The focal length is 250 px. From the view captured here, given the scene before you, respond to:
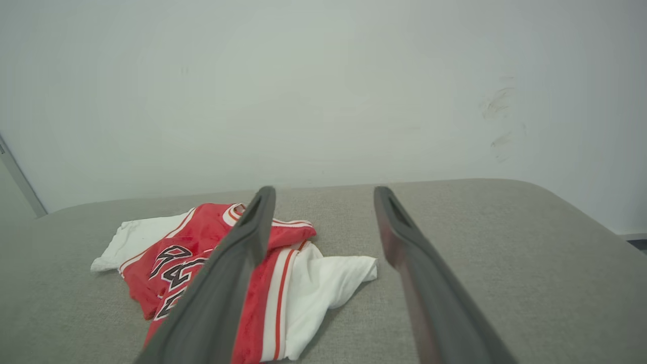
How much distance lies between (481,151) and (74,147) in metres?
1.170

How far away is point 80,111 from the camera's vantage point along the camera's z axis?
26.72 inches

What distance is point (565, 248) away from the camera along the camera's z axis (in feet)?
0.927

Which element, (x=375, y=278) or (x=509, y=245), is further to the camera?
(x=509, y=245)

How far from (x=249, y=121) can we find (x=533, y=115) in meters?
0.687

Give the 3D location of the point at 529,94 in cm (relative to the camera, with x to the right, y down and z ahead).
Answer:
(47.5, -19.3, 54.4)

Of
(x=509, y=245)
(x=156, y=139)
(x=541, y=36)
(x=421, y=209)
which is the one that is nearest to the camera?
(x=509, y=245)

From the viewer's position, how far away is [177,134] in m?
0.674

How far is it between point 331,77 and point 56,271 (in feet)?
1.970

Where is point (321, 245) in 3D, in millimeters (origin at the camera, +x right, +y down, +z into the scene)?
(-1, 87, 324)

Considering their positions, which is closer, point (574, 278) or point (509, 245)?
point (574, 278)

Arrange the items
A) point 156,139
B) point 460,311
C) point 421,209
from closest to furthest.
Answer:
point 460,311, point 421,209, point 156,139

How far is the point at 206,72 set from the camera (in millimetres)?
600

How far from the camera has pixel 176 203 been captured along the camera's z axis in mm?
509

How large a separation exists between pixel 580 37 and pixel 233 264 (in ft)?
2.567

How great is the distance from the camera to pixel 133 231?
1.329 feet

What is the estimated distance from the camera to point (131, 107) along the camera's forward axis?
0.657m

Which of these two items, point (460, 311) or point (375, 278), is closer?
point (460, 311)

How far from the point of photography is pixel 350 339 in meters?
0.213

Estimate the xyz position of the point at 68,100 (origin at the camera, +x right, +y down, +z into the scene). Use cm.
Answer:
(-71.7, -22.3, 66.8)

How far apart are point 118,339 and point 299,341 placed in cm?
18.7

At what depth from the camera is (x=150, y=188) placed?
75.9cm

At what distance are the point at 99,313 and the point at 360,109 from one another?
1.889 ft
